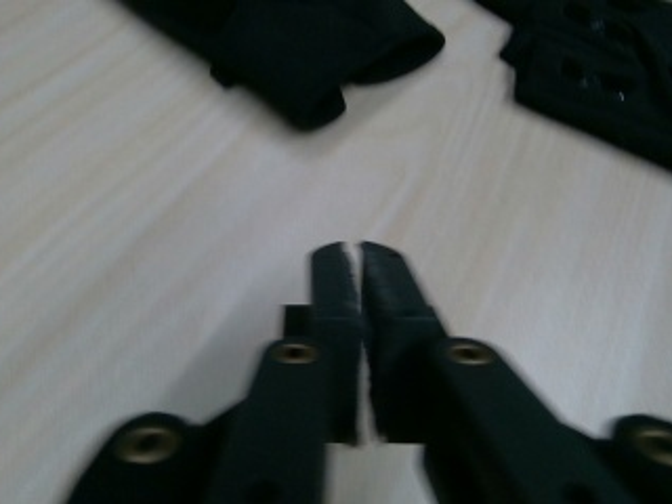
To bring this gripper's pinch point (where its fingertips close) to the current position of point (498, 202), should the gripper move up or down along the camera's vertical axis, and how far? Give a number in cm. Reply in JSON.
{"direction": "up", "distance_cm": 2.4}

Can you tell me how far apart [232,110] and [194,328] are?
8.7 cm

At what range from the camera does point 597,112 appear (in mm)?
186

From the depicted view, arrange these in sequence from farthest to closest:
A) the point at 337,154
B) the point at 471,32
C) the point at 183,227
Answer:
the point at 471,32 → the point at 337,154 → the point at 183,227

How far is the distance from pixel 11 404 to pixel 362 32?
0.552ft

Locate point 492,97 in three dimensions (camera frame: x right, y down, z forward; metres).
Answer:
(0.066, -0.065, 0.196)

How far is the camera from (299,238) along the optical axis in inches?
5.93

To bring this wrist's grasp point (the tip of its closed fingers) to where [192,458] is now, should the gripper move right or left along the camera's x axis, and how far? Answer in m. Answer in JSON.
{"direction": "left", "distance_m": 0.022}

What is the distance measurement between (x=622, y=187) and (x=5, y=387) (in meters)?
0.218

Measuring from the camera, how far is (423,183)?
0.168 metres

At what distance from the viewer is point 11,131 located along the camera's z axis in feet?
0.509

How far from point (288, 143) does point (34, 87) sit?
0.328ft

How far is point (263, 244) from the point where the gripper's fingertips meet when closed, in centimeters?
4.6

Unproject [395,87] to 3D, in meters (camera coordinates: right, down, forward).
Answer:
(0.025, -0.069, 0.190)

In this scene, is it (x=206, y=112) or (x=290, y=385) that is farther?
(x=206, y=112)

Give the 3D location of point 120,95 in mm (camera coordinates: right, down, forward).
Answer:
(-83, -60, 169)

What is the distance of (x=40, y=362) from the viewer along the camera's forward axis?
121 mm

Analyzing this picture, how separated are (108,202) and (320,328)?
0.343 ft

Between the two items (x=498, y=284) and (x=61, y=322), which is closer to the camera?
(x=61, y=322)

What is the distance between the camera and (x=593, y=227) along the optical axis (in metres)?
0.169

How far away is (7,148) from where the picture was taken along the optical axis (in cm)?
15.2

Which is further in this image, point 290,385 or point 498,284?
point 498,284

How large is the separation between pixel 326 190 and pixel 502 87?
98mm

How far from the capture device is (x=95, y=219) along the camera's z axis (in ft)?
0.471

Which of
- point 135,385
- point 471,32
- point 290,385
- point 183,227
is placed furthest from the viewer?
point 471,32

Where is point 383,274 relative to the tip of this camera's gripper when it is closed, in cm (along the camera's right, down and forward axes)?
(0.5, -0.2, -2.1)

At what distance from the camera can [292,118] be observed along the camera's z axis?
0.165m
